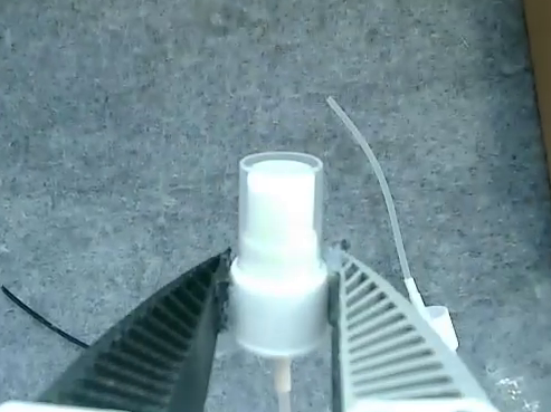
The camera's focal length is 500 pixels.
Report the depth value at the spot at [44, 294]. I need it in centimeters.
Around 25.2 centimeters.

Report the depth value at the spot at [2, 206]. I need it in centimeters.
Around 25.5 centimeters.

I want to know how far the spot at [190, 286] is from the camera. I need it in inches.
Around 4.7 inches.

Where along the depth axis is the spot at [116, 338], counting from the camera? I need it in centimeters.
Around 9.8 centimeters.

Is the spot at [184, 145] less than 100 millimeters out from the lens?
No.

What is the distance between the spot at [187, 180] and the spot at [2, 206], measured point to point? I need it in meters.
Around 0.098 meters.

